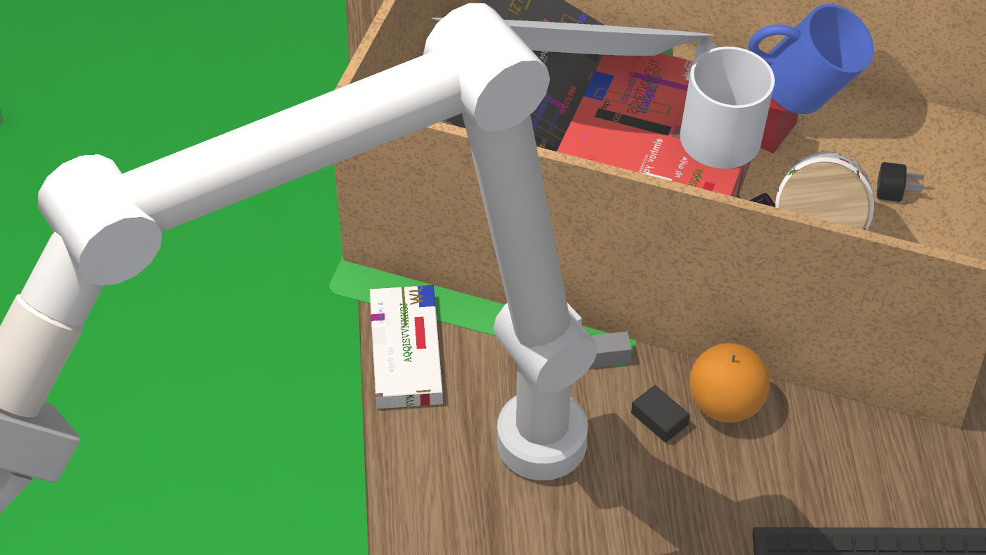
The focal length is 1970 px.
**In this picture, how far from the camera is the mug at (x=805, y=64)?**
approx. 1.90 m

**What depth does the camera see the spot at (x=390, y=293) at?**
approx. 1.85 m

**What's the z-distance of the box at (x=406, y=347) from the camera?**
approx. 1.82 m

**So how far is the box at (x=406, y=347) from the block at (x=660, y=413)?**
approx. 0.24 m

**which one is more distant the spot at (x=244, y=101) or the block at (x=660, y=413)**
the spot at (x=244, y=101)

**please estimate depth for the charger at (x=896, y=182)**
approx. 1.92 m

